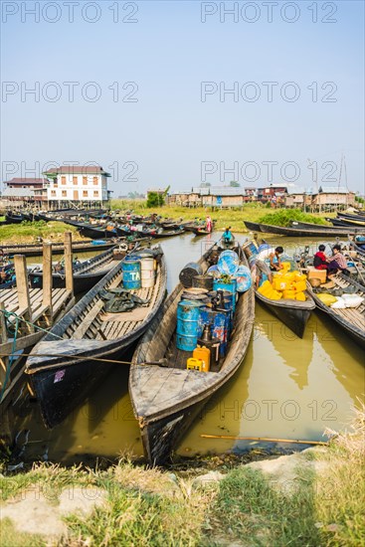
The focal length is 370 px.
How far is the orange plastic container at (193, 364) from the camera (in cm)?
555.1
